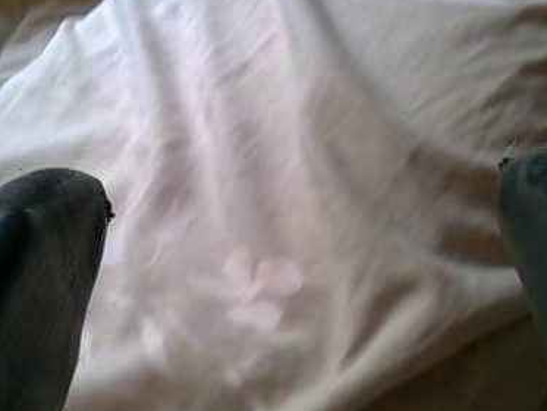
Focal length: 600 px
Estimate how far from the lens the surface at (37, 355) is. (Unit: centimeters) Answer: 7.4
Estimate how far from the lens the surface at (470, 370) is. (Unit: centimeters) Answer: 19.3
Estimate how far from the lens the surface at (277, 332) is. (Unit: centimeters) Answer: 20.0
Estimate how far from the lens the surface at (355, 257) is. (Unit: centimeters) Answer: 21.1
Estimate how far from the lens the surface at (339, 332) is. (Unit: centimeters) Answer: 19.2
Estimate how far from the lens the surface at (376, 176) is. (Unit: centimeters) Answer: 23.5
